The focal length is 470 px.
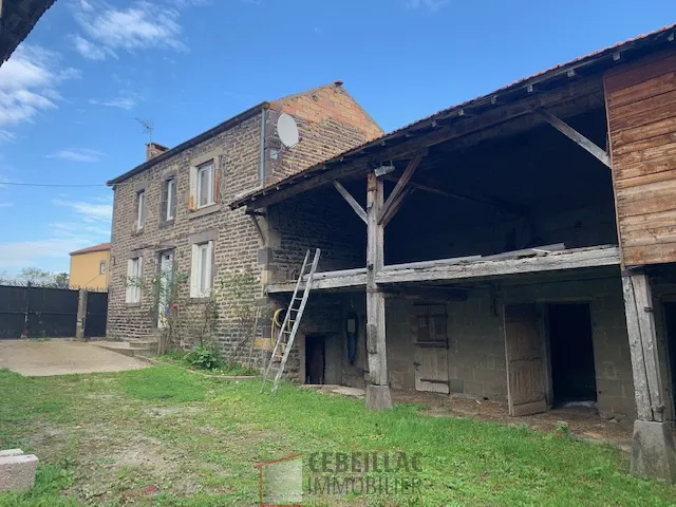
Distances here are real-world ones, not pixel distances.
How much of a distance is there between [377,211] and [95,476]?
5.18 m

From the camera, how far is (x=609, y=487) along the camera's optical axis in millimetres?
4062

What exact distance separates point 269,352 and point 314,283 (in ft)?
7.12

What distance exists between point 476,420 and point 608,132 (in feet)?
13.7

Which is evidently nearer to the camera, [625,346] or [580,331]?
[625,346]

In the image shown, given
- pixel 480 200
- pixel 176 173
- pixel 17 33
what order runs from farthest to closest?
1. pixel 176 173
2. pixel 480 200
3. pixel 17 33

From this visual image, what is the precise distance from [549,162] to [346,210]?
517 cm

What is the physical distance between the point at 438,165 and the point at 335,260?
14.3ft

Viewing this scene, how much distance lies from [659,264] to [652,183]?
813mm

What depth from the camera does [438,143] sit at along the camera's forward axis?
21.5 ft

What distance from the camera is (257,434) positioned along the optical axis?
5688mm

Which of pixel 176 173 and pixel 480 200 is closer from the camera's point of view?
pixel 480 200

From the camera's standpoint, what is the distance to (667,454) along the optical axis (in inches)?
172

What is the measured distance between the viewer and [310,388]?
941 cm

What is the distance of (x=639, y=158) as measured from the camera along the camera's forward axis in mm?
4785

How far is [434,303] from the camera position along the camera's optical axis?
10.3 metres

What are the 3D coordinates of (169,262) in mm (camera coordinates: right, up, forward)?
(-5120, -273, 14258)

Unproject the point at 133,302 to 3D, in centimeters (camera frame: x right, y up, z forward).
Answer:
(-674, -162, 1547)

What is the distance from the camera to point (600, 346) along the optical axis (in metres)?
7.83

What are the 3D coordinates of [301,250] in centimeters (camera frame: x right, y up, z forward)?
(-87, 6, 1116)

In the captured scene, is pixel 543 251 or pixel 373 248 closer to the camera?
pixel 543 251

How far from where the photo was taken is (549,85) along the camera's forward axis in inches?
206

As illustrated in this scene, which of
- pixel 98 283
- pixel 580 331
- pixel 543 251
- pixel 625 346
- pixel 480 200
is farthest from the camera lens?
pixel 98 283
